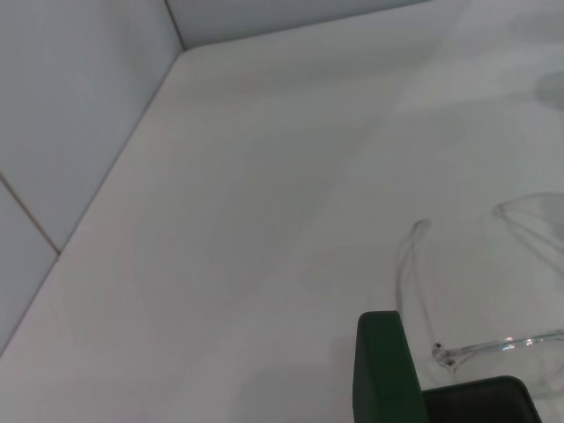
The tiled wall at [80, 133] appears at a camera distance of 20.1 inches.
The camera is separated from the surface at [350, 168] by 18.0 inches.
In this image, the depth of the surface at [273, 296] is roughly 14.7 inches.
The surface at [456, 378] lies at roughly 11.7 inches from the camera.
